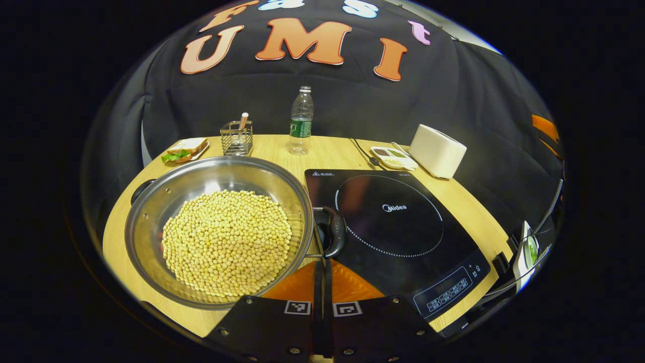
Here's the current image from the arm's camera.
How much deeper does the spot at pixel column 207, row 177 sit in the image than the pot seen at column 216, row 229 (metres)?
The distance from the camera to the spot at pixel column 207, row 177 exceeds that to the pot seen at column 216, row 229 by 0.06 metres.

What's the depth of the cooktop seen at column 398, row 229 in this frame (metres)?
The cooktop seen at column 398, row 229 is at a depth of 0.20 metres.

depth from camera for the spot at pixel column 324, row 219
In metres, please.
The image puts the spot at pixel column 324, row 219 at a depth of 0.21 metres.

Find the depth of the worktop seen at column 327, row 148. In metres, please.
The camera is separated from the worktop seen at column 327, row 148 by 0.53 metres.

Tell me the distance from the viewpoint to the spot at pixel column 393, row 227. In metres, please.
The spot at pixel column 393, row 227 is at a depth of 0.20 metres.

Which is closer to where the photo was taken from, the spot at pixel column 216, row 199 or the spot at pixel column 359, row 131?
Between the spot at pixel column 216, row 199 and the spot at pixel column 359, row 131, the lens is nearest to the spot at pixel column 216, row 199.

